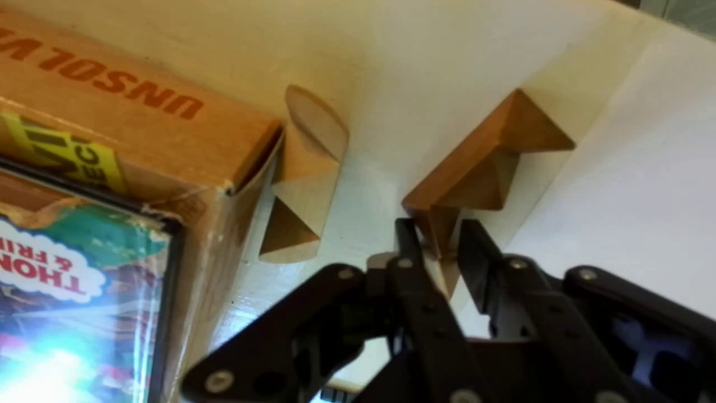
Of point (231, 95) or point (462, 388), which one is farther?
point (231, 95)

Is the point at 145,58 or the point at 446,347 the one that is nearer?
the point at 446,347

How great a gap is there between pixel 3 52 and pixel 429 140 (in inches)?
5.28

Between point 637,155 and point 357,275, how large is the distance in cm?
11.4

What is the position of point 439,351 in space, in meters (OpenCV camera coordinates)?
(0.016, 0.030, 0.082)

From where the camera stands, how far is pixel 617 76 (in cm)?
13.6

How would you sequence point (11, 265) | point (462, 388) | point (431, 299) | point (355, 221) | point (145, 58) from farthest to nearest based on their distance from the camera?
point (355, 221) > point (145, 58) > point (11, 265) > point (431, 299) > point (462, 388)

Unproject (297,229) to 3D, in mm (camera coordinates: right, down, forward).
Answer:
(-25, 11, 162)

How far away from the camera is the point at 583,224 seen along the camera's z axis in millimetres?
170

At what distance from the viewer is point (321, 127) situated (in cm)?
13.2

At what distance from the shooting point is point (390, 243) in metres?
0.186

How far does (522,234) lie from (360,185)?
0.238 ft

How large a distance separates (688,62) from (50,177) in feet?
0.640

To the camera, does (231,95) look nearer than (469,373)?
No

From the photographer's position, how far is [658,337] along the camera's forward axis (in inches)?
3.91

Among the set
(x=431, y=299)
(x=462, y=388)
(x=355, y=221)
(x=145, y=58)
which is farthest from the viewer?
(x=355, y=221)

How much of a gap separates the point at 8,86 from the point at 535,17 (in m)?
0.151

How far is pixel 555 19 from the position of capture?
0.128 meters

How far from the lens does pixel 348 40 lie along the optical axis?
138 mm

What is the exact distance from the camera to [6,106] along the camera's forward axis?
0.105 metres

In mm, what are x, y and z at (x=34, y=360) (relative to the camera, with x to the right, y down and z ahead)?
(-122, 59, 153)

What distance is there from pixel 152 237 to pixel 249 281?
0.335ft

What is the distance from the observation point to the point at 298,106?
0.420 feet
